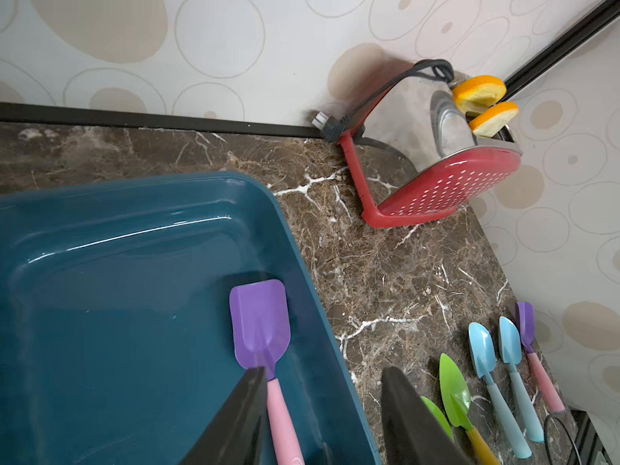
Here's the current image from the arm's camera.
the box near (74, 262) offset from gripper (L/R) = Left 229 millimeters
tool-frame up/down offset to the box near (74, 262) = Down 43 millimeters
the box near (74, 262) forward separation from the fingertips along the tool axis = 140 millimeters
